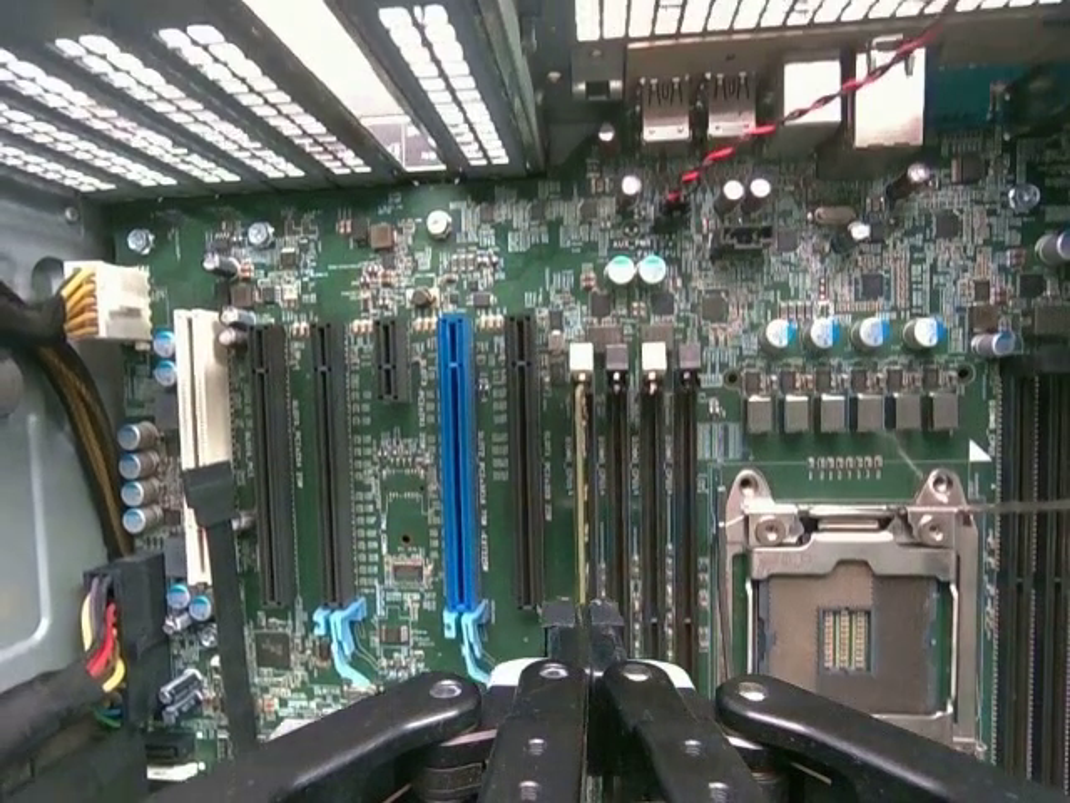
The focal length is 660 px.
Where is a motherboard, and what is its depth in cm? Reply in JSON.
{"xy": [403, 536], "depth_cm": 21.3}
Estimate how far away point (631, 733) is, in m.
0.090
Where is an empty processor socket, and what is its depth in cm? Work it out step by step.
Pixel: (853, 621)
Edge pixels: (728, 606), (978, 606)
Size in the image = 978 - 728 = 250 px
Physical size ~ 7.4 cm
Distance from the camera = focal length * physical size / size in the image = 660 * 7.4 / 250 = 19.5 cm
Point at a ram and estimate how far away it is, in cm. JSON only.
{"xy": [580, 504], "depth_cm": 20.4}
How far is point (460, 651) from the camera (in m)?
0.213
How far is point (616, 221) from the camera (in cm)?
20.1
